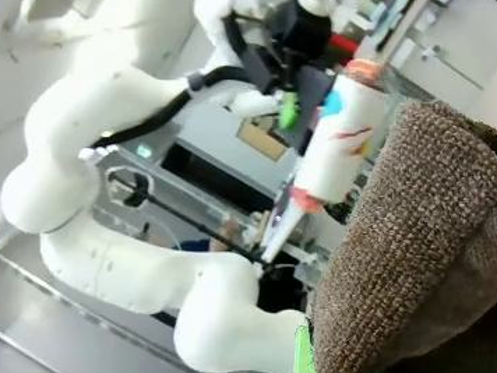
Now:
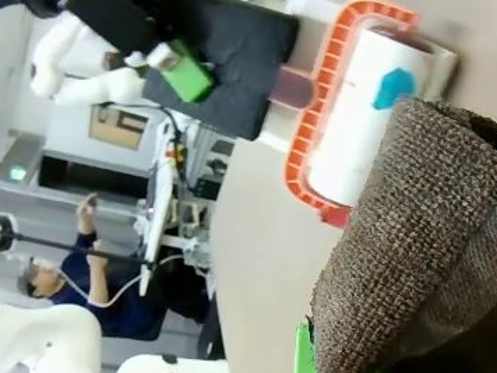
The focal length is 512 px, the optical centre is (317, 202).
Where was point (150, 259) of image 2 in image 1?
[267, 259]
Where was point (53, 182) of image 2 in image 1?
[174, 169]
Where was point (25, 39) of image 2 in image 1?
[190, 29]
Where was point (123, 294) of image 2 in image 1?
hidden
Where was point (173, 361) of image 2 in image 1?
hidden
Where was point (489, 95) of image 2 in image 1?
out of view
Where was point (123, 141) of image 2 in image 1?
[266, 150]
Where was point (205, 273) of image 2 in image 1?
[308, 293]
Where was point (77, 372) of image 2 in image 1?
[240, 302]
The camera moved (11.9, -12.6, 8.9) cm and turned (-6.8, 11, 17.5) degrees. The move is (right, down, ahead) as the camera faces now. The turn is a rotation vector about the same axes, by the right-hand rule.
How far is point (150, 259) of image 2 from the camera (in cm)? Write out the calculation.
Same point in image 1: (267, 259)
Lens distortion: too large to triangulate
Depth ≈ 220.1 cm
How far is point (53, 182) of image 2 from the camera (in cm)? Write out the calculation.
Same point in image 1: (174, 169)
Lens distortion: too large to triangulate
Depth ≈ 503.2 cm
